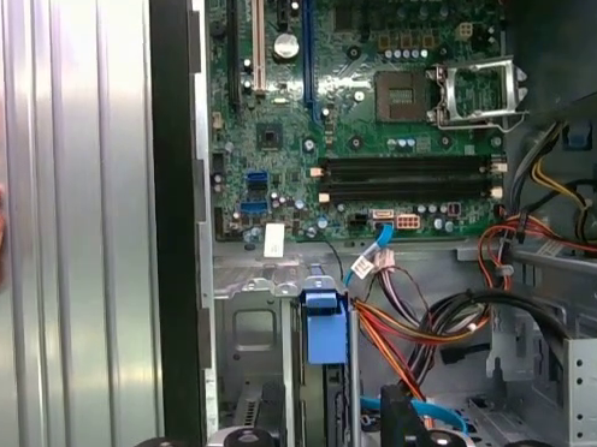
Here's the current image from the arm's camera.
1. What depth does the camera see the motherboard @ (x=361, y=84) at? Roughly is fine.
Roughly 15 inches
2. Which is nearer to the camera, would you say: the surface at (x=478, y=202) or the disk @ (x=325, y=403)?
The disk @ (x=325, y=403)
3. From the camera's point of view, which is nearer: the surface at (x=417, y=228) or the surface at (x=574, y=89)?
The surface at (x=574, y=89)
4. Estimate the distance between the camera and the surface at (x=237, y=244). Roughly is fine.
Roughly 16 inches
5. The surface at (x=537, y=368) is how far from the camera? Roughly is fine.
Roughly 14 inches
6. Could you estimate how far the surface at (x=139, y=293) is from the camera? Roughly is fine.
Roughly 16 inches
